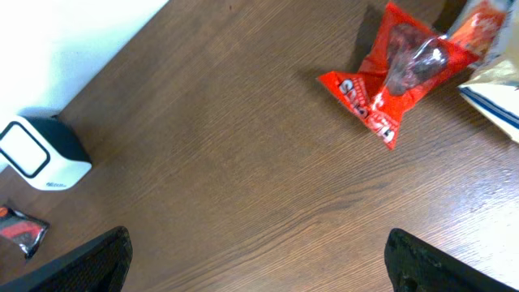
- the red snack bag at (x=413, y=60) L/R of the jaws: right
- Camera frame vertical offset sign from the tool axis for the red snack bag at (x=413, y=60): up
